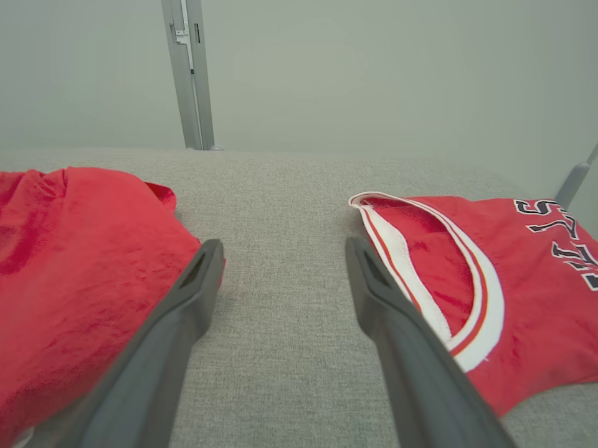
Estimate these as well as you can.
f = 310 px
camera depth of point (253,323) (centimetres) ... 20
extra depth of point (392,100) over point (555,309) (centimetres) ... 50
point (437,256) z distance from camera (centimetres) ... 24
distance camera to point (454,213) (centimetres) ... 27
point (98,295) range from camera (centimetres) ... 14
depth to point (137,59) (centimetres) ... 62
